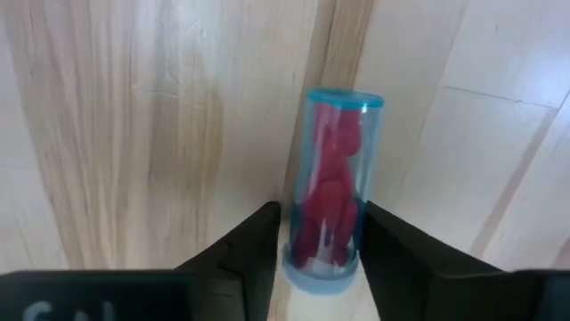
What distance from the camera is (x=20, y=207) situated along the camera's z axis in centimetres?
9.5

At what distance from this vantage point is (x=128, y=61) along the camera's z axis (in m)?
0.08

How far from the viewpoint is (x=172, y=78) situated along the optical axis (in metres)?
0.08

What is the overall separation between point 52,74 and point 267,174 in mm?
66

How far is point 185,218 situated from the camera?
0.316 ft

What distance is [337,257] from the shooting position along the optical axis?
3.31 inches

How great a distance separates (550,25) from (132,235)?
0.451ft

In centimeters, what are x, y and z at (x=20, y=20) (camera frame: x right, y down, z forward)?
(-6.8, -3.6, 7.3)

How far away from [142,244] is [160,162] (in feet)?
0.11

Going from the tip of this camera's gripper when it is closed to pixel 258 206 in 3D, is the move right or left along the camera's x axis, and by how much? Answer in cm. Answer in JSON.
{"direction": "left", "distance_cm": 2.0}

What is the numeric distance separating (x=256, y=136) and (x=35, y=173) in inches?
2.83

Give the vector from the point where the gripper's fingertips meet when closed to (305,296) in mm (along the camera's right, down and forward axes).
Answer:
(-3, 32, 0)

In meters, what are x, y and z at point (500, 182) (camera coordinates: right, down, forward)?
(0.067, 0.006, 0.090)

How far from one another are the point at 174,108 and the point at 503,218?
0.364 feet

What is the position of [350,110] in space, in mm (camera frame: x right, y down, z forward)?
(16, -13, 73)

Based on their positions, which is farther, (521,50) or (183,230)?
(183,230)

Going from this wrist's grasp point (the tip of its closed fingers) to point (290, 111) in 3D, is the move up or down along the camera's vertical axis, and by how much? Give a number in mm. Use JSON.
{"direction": "up", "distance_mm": 34}

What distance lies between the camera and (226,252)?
6.6cm

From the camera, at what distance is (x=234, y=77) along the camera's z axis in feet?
0.26

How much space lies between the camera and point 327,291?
0.09 metres

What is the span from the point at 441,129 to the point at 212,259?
2.82 inches

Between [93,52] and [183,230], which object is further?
[183,230]

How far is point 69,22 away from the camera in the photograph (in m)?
0.07

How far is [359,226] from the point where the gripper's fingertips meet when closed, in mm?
26
